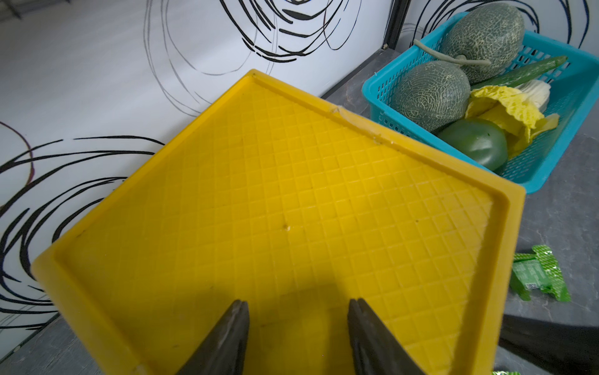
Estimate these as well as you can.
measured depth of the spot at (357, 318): 8 centimeters.
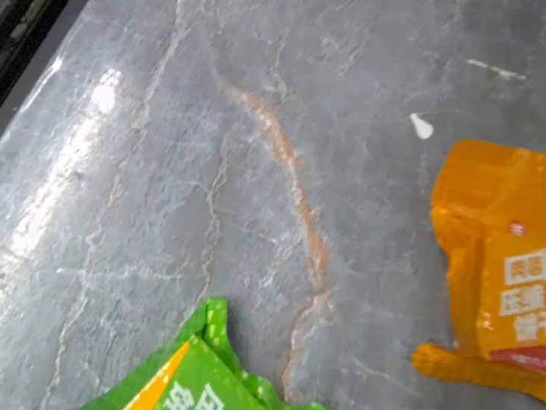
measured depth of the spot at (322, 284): 18 centimeters.
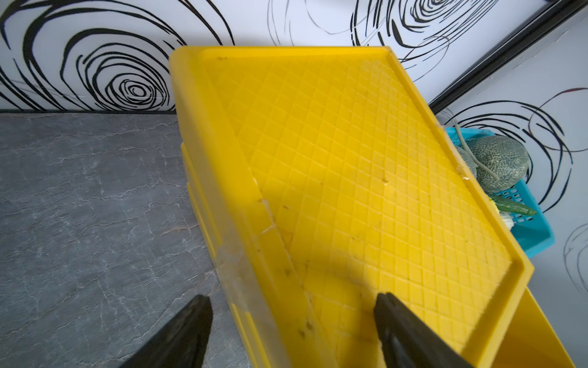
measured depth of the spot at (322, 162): 11 centimeters.
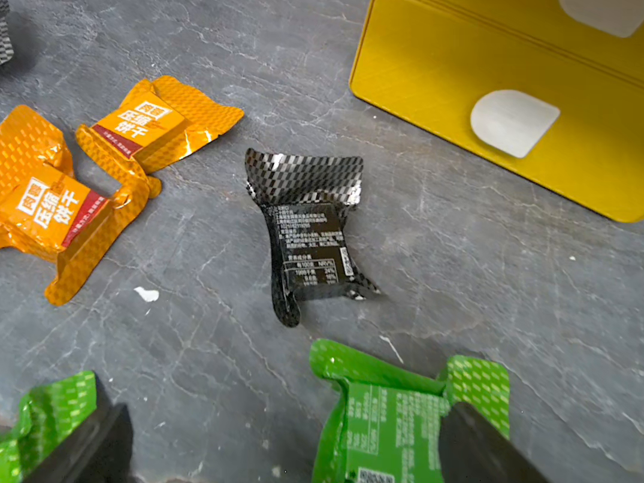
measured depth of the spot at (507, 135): 23 centimeters.
